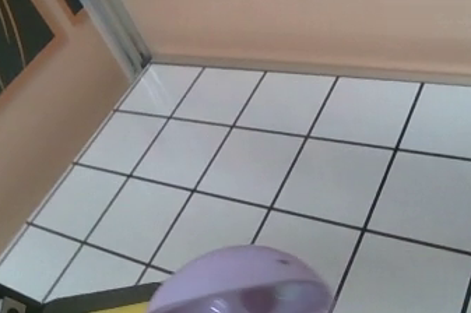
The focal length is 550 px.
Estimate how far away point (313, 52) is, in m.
0.70
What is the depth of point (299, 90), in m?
0.68
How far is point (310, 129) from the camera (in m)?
0.62
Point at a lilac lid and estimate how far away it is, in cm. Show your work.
Pixel: (238, 288)
Edge pixels: (149, 304), (319, 277)
Span in the image = √((319 − 149)² + (304 − 277)²) = 172 px
Real span ≈ 4.2 cm
Depth = focal length × real span / span in the image = 550 × 4.2 / 172 = 13.4 cm
